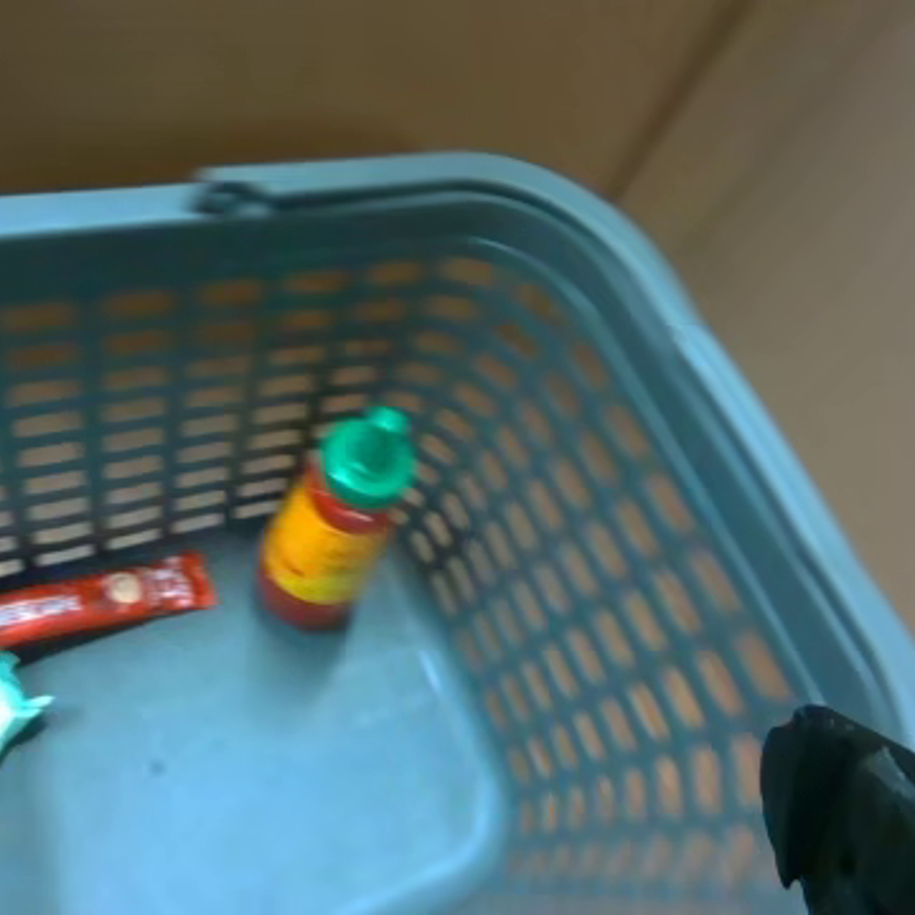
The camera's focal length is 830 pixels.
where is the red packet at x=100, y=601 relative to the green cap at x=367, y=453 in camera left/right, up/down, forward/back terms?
Left by 5.6 in, then down by 3.0 in, then forward by 3.0 in
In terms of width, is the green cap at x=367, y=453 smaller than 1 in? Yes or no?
No
